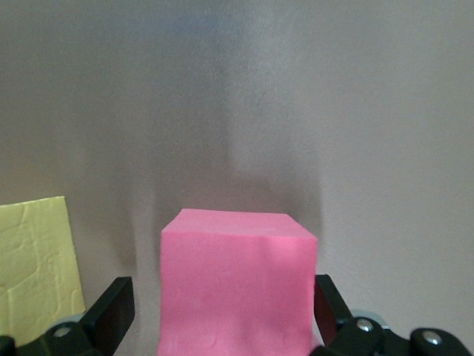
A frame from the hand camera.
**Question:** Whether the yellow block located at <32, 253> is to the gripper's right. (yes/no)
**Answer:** no

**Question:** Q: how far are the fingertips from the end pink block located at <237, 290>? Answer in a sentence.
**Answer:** Measured at the fingertips, my distance to the end pink block located at <237, 290> is 5.2 centimeters.

